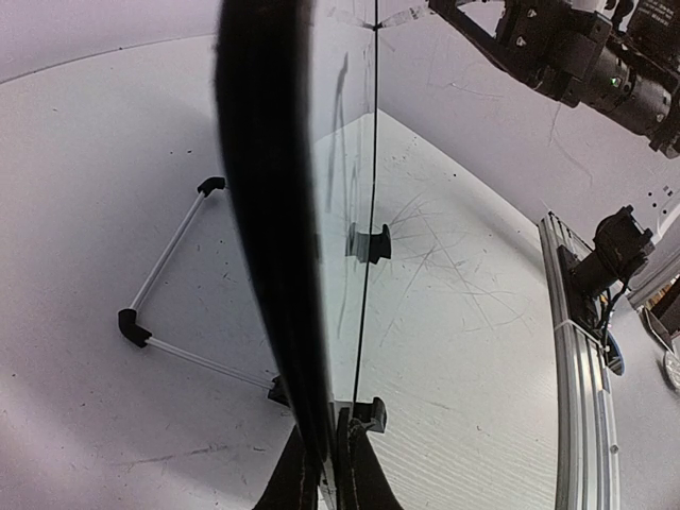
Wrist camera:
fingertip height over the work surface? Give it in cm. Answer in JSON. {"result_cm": 11.2}
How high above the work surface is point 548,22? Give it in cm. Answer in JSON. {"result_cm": 24.5}
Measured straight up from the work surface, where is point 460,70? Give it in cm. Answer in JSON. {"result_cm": 14.4}
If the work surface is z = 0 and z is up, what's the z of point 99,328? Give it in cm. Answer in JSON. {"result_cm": 0.0}
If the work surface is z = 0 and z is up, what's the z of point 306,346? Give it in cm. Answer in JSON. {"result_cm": 16.4}
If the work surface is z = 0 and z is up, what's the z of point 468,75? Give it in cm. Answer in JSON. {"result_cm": 14.4}
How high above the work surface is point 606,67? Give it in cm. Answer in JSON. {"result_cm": 25.1}
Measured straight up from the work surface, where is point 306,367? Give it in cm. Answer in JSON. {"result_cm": 16.0}
